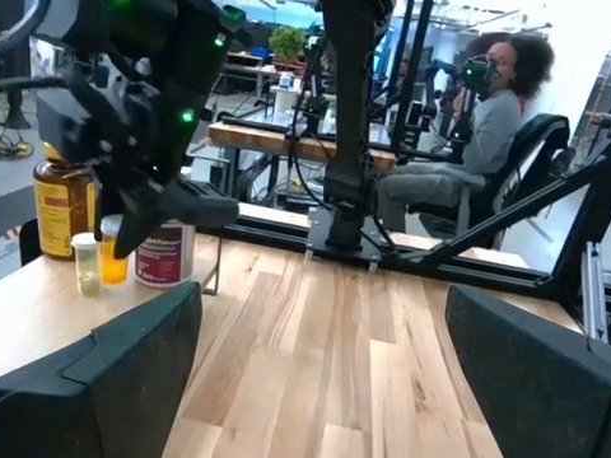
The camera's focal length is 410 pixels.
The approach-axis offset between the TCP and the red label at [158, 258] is 0.304 metres.
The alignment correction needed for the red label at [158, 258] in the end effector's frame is 0.157 metres left and 0.120 metres down.
